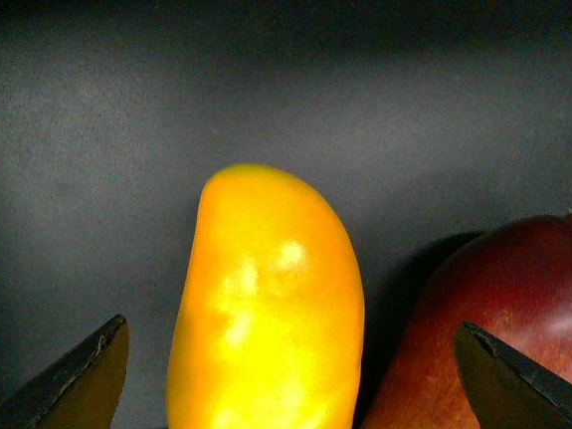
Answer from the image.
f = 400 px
**Question:** Please estimate how far the red-and-yellow mango @ <427, 378> lies ahead of the gripper tips along its pointing axis. (Unit: centimeters) No need to be exact.
**Answer:** 1 cm

**Question:** Tell me the distance from the camera to the yellow-orange mango @ <264, 328>. (Unit: centimeters) No need to be exact.
**Answer:** 10 cm

**Question:** What vertical jog, in the gripper's own frame, puts the fingertips in line with the red-and-yellow mango @ <427, 378> (centimeters)? No need to be exact.
**Answer:** down by 3 cm

